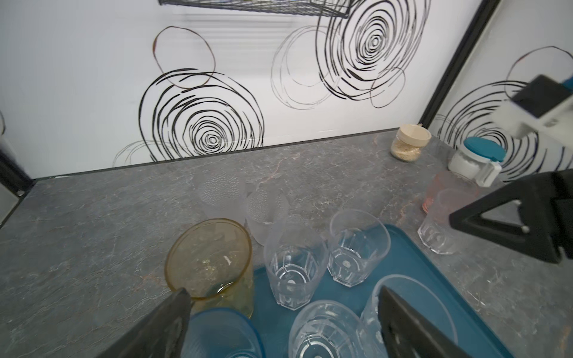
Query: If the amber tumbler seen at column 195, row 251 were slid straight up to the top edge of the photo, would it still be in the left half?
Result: yes
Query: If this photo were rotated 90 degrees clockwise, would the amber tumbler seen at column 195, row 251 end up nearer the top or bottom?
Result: top
